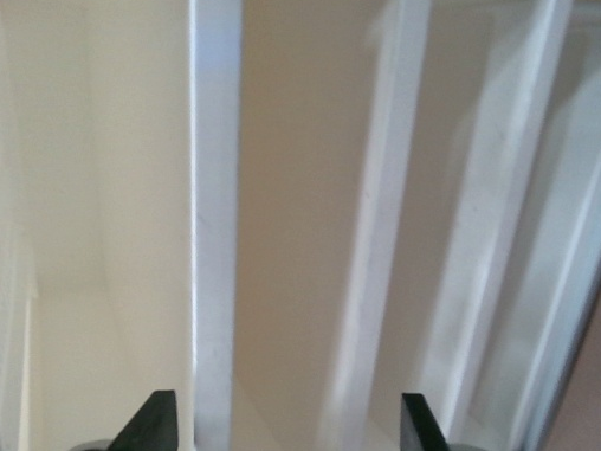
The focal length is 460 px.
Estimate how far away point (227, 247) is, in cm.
13.1
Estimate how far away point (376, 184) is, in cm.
16.3
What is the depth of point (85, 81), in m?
0.367
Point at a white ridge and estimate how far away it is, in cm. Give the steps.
Pixel: (214, 199)
Opposite edges: (191, 247), (236, 247)
Apparent size = 236 - 191 = 45 px
True size: about 1.3 cm
Distance = focal length * true size / apparent size = 460 * 1.3 / 45 = 13.3 cm
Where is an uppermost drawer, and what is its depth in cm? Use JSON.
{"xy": [89, 199], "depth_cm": 40.6}
